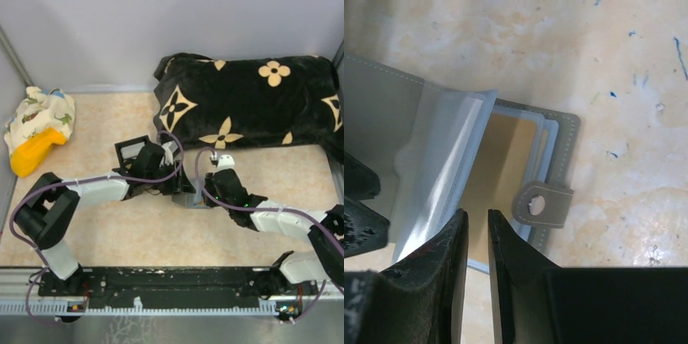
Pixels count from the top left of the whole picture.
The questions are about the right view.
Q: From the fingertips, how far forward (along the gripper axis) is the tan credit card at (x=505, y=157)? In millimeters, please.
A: 43 mm
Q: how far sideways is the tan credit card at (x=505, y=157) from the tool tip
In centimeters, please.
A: right 1.5 cm
